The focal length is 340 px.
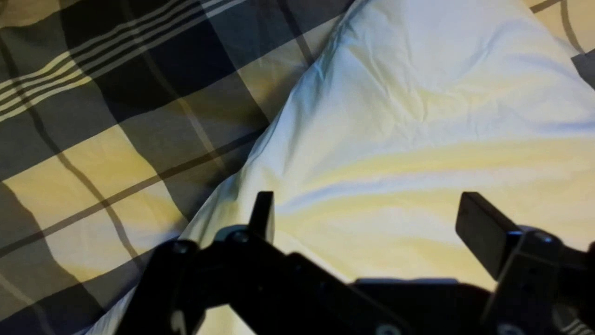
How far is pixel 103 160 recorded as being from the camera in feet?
1.34

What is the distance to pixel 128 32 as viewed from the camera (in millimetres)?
373

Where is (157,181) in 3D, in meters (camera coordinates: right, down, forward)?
(-0.175, 0.016, 0.422)

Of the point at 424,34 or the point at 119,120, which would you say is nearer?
the point at 424,34

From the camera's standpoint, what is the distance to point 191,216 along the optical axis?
0.43m

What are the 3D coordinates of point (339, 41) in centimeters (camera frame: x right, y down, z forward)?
(3.9, -12.6, 33.8)

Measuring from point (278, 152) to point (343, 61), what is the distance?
0.356 ft

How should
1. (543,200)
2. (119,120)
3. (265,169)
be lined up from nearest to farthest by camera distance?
(265,169), (543,200), (119,120)

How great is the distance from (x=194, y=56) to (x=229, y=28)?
0.165 ft

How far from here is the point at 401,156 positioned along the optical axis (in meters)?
0.34

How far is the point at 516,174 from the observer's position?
350 millimetres

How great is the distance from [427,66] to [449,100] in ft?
0.13

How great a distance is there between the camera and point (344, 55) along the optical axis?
1.087 ft

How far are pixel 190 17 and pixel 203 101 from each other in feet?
0.29

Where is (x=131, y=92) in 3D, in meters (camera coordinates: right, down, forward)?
(-0.191, -0.086, 0.388)

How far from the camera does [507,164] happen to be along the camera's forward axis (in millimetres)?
347

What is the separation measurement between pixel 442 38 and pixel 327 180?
17.8 cm

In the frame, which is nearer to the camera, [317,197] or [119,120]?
[317,197]

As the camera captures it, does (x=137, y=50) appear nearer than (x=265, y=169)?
No

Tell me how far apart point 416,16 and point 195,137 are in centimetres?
27.2

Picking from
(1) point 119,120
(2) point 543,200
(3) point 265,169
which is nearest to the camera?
(3) point 265,169

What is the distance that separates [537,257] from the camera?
0.327ft

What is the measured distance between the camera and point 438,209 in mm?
350
